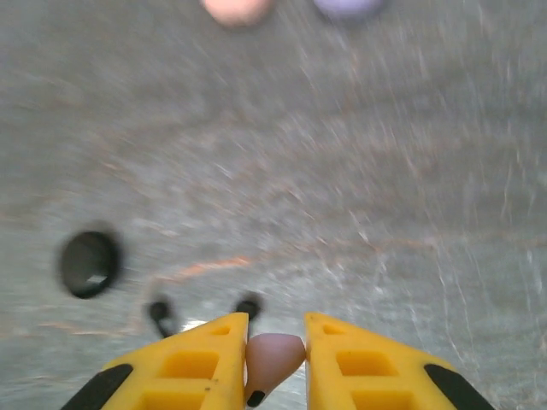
Input: Distance of the black round case @ column 88, row 262 from camera < 50 centimeters? Return a boolean.
Output: True
Input: Say whether the pale pinkish earbud @ column 275, row 348 sits closer to the lens than the surface at column 268, row 201 does. Return a boolean.
Output: True
Input: Which has the larger depth value, the surface at column 446, row 73 or the surface at column 114, row 203?
Output: surface at column 114, row 203
